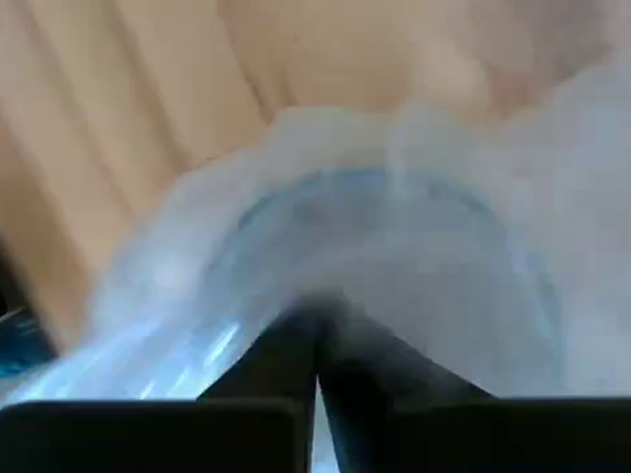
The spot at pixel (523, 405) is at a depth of 3.6cm.
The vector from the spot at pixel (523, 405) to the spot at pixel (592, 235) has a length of 14.2cm.
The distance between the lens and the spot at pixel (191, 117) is 20.1cm.
